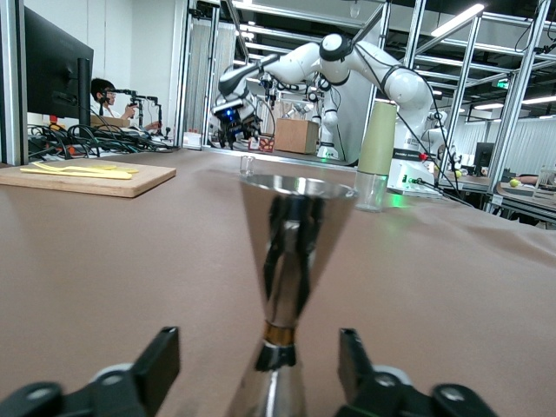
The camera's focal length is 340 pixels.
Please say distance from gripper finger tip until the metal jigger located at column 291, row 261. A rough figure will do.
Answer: 7 cm
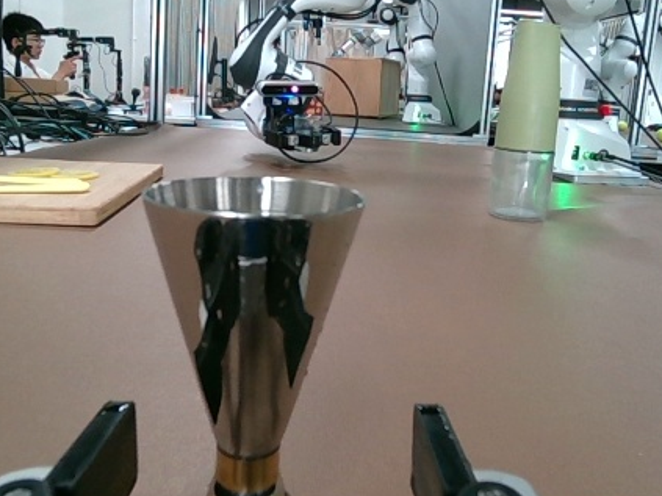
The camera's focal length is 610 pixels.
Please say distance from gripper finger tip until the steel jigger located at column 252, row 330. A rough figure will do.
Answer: 6 cm
